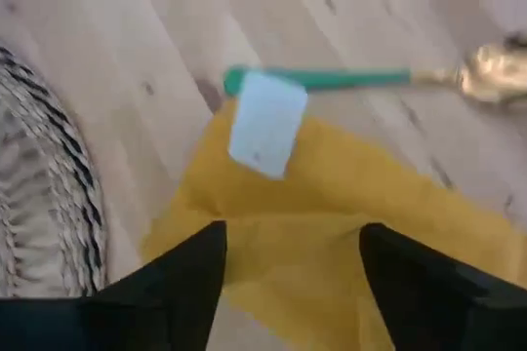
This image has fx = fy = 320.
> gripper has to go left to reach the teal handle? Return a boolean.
False
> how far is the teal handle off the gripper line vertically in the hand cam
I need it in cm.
I'd say 4cm up.
